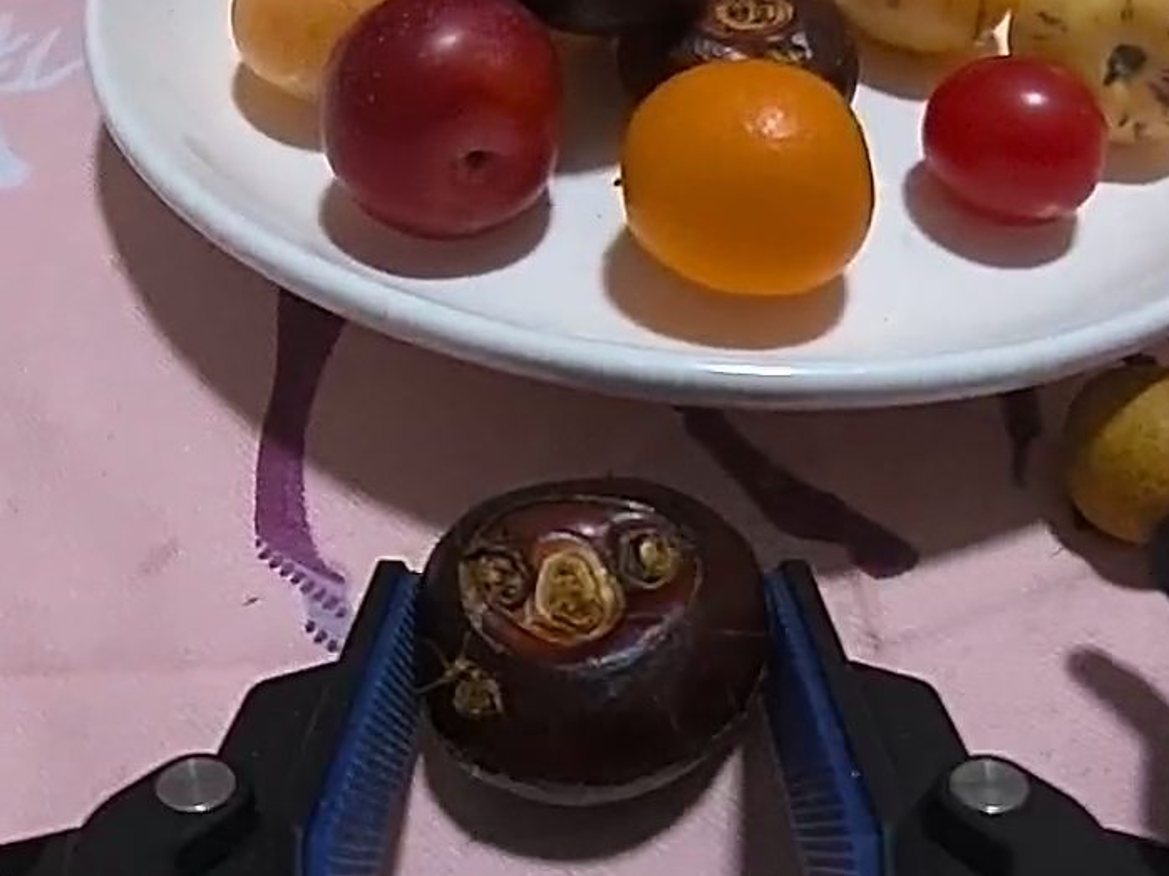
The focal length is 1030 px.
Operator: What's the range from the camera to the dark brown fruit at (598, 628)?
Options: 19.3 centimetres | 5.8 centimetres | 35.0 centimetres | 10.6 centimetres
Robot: 10.6 centimetres
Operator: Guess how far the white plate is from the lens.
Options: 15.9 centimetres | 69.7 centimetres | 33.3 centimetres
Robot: 15.9 centimetres
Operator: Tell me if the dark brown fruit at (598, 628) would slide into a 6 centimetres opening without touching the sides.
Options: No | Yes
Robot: Yes
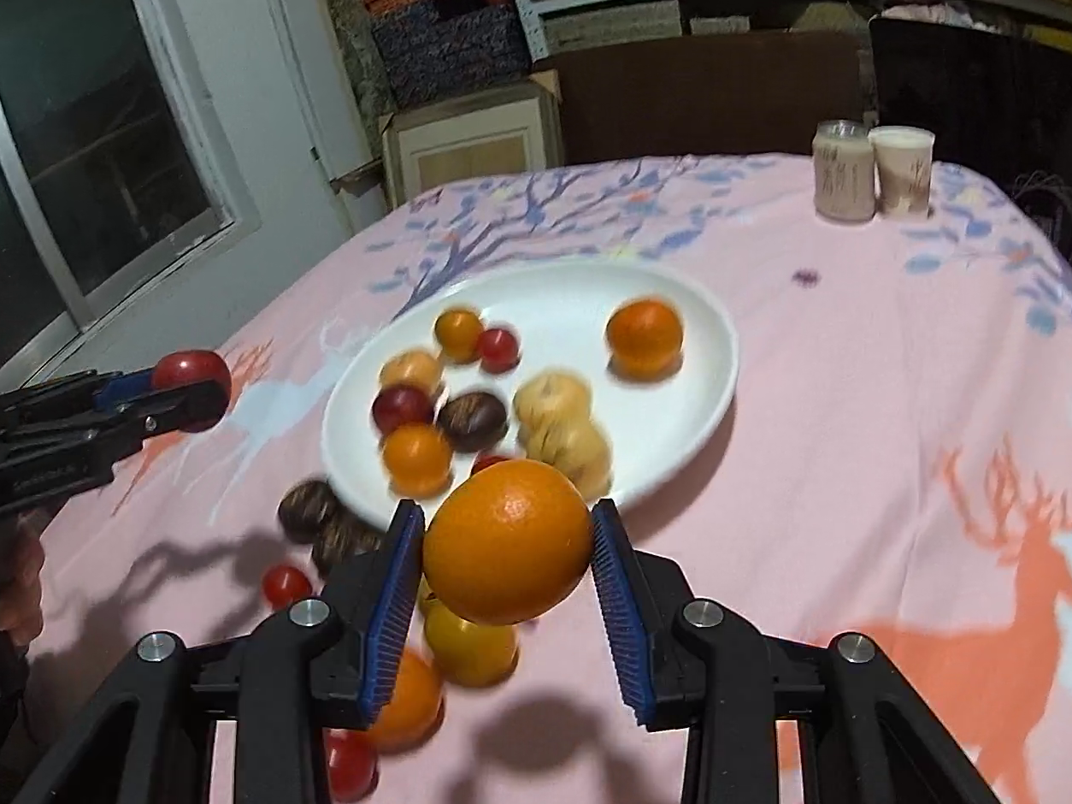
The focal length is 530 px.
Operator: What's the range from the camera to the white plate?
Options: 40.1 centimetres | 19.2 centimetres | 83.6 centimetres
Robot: 40.1 centimetres
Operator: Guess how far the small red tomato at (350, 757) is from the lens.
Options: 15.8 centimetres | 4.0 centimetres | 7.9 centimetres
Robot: 15.8 centimetres
